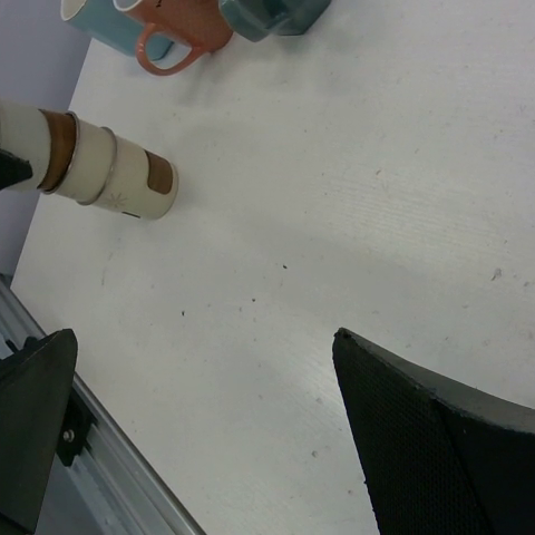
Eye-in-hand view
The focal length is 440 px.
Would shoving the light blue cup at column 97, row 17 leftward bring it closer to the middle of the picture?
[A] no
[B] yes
[A]
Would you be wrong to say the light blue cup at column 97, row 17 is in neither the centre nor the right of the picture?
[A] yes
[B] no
[B]
